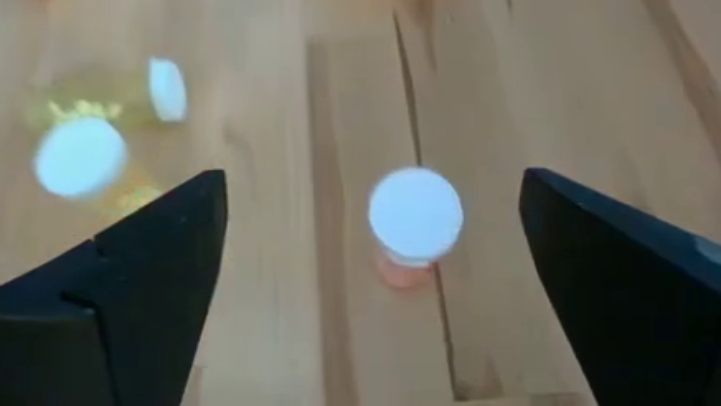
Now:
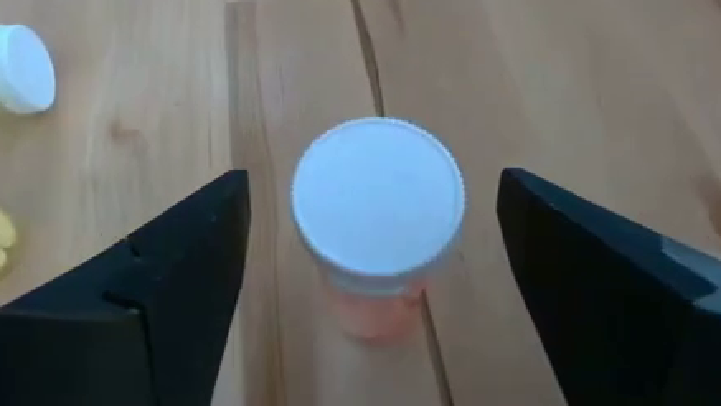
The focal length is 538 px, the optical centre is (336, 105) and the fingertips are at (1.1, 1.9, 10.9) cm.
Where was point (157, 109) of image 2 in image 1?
[257, 122]
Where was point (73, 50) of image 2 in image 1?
[195, 73]
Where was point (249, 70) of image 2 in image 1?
[323, 97]
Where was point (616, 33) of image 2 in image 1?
[593, 82]
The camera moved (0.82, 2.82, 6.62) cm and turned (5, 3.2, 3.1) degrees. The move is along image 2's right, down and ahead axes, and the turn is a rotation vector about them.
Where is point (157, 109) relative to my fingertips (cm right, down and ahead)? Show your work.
Same point in image 1: (257, 122)
Lens distortion: small
Corrected for the turn = (257, 122) rotated by (-5, -3.2, -3.1) degrees = (228, 175)
Shift in x = 228 - 157 = 71 px
Pixels from centre = 228 - 336 = -108 px
Depth = (focal length * move right - pixels from centre * move ahead) / shift = (538 * 0.82 - (-108) * 6.62) / 71 = (441.16 - (-714.96)) / 71 = 1156.12 / 71 = 16.3 cm
Right of the camera = (x - centre x) * depth / focal length = (157 - 336) * 16.3 / 538 = -5.4 cm
Down from the camera = (y - centre y) * depth / focal length = (109 - 105) * 16.3 / 538 = 0.1 cm
From the fingertips = (right, down, depth) - fingertips = (-5.4, 0.1, 16.3) - (1.1, 1.9, 10.9) = (-6.5, -1.8, 5.4) cm
Would the fingertips close on that exact spot? no
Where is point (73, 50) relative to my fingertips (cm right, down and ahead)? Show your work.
Same point in image 1: (195, 73)
Lens distortion: small
Corrected for the turn = (195, 73) rotated by (-5, -3.2, -3.1) degrees = (162, 128)
Shift in x = 162 - 73 = 89 px
Pixels from centre = 162 - 336 = -174 px
Depth = (focal length * move right - pixels from centre * move ahead) / shift = (538 * 0.82 - (-174) * 6.62) / 89 = (441.16 - (-1151.88)) / 89 = 1593.04 / 89 = 17.9 cm
Right of the camera = (x - centre x) * depth / focal length = (73 - 336) * 17.9 / 538 = -8.8 cm
Down from the camera = (y - centre y) * depth / focal length = (50 - 105) * 17.9 / 538 = -1.8 cm
From the fingertips = (right, down, depth) - fingertips = (-8.8, -1.8, 17.9) - (1.1, 1.9, 10.9) = (-9.9, -3.7, 7.0) cm
Would the fingertips close on that exact spot? no
